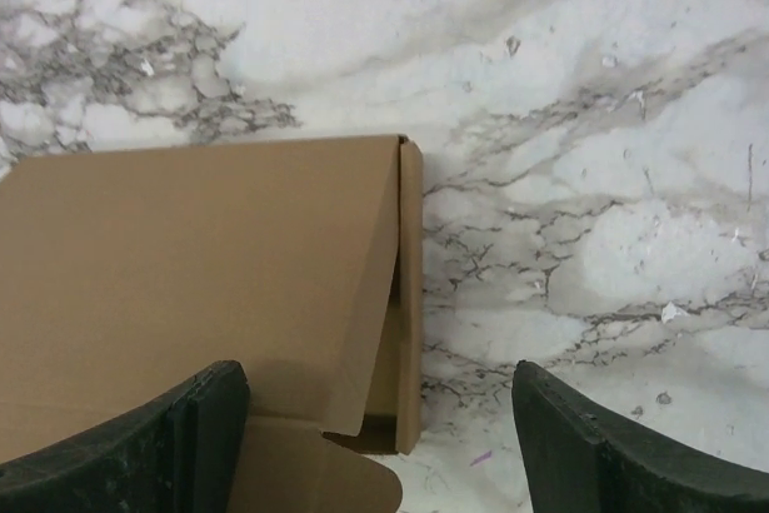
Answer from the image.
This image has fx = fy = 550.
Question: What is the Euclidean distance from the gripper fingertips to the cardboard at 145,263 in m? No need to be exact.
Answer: 0.10 meters, roughly.

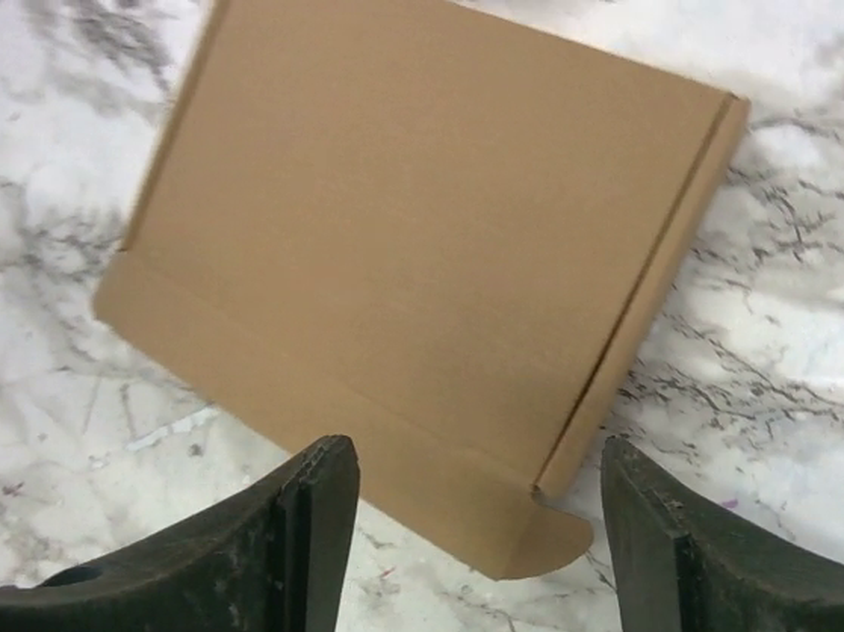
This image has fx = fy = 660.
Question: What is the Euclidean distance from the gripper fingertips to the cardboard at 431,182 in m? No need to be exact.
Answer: 0.11 meters, roughly.

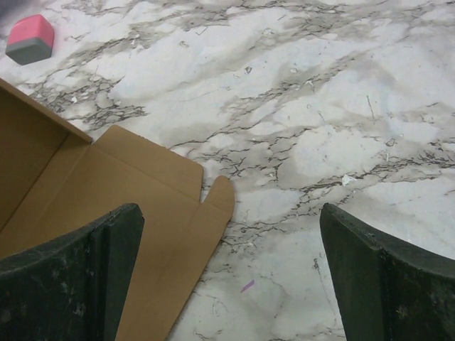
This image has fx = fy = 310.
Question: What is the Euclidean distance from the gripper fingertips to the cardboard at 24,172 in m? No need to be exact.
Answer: 0.22 meters, roughly.

